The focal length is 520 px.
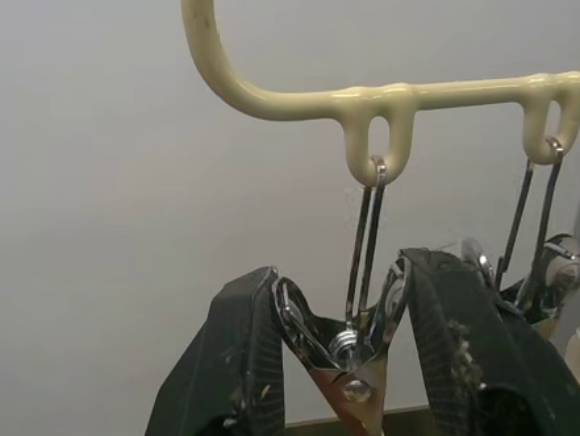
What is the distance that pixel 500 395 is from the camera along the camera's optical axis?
62 millimetres

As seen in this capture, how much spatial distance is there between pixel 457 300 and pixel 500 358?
13mm

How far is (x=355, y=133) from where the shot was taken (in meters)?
0.10

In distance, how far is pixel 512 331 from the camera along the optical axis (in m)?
0.07

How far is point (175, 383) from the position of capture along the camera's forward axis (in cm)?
7.0

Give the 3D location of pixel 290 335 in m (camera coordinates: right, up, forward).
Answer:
(0.000, -0.023, 0.101)

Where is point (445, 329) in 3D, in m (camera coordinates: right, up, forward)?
(0.022, -0.016, 0.073)

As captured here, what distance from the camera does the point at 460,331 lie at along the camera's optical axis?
0.07 meters

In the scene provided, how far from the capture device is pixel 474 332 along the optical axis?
7.0 centimetres

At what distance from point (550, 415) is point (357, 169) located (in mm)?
59

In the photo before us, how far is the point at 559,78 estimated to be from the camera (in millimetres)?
120

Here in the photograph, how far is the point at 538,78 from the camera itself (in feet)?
0.42

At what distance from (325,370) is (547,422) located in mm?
54

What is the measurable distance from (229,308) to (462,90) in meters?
0.07

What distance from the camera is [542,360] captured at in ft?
0.22

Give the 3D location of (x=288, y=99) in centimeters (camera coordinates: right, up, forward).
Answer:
(0.0, 2.5, 11.2)
